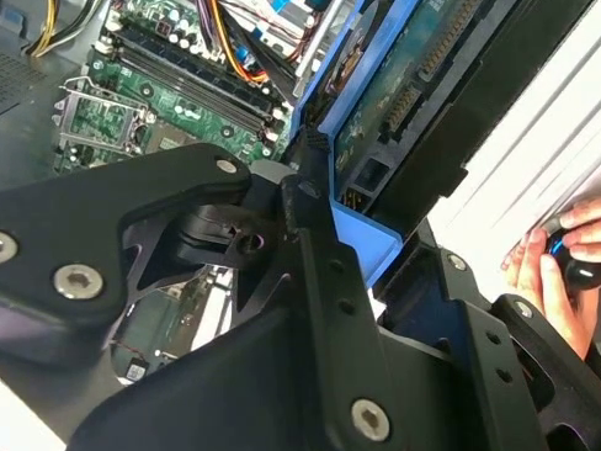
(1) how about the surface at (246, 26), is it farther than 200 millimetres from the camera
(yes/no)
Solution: yes
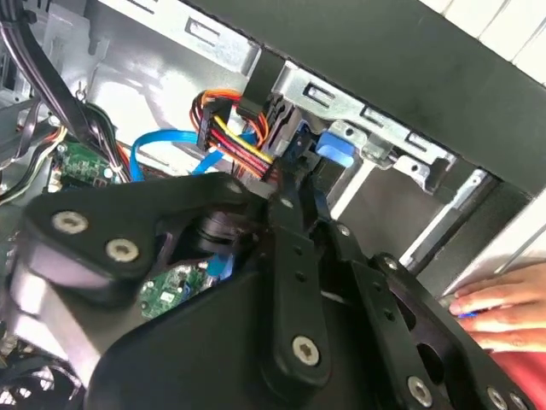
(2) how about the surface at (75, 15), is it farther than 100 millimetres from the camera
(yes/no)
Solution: yes
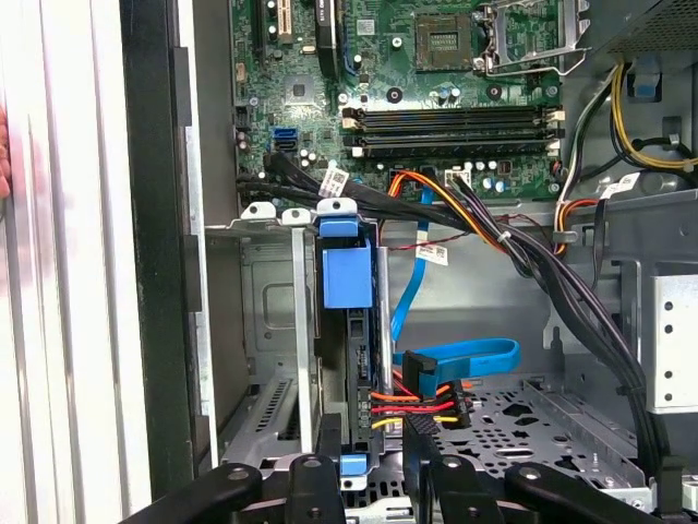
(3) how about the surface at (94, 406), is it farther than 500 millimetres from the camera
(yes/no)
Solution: no
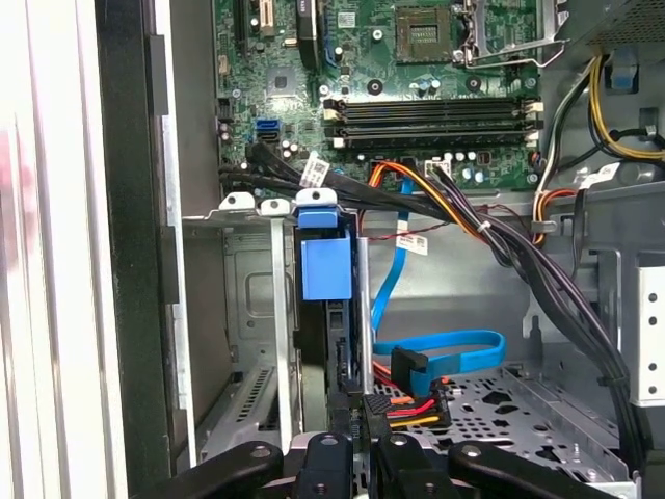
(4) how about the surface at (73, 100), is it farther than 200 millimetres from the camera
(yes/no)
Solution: yes
